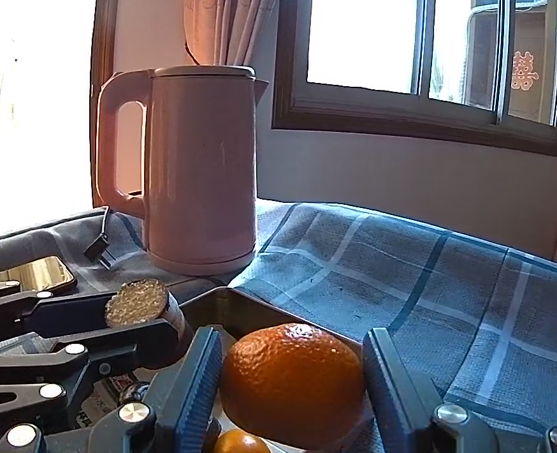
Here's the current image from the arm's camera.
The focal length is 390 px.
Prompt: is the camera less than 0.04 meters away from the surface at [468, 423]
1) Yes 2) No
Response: 2

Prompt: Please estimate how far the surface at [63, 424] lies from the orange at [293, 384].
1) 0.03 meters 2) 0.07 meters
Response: 2

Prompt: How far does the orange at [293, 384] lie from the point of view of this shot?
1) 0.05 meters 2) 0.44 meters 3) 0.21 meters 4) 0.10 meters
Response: 4

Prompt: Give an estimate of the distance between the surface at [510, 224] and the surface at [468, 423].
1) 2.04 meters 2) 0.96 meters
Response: 1

